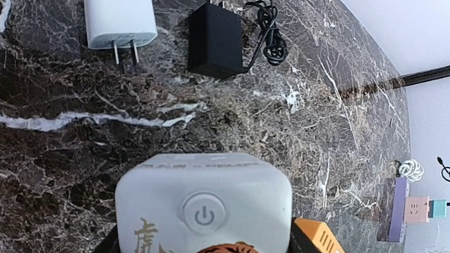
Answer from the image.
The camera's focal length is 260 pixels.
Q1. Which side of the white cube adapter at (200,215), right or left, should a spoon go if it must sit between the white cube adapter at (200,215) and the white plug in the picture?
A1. Left.

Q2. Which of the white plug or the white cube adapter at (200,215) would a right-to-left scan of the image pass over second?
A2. The white plug.

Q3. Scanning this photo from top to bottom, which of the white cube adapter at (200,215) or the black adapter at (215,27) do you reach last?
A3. The white cube adapter.

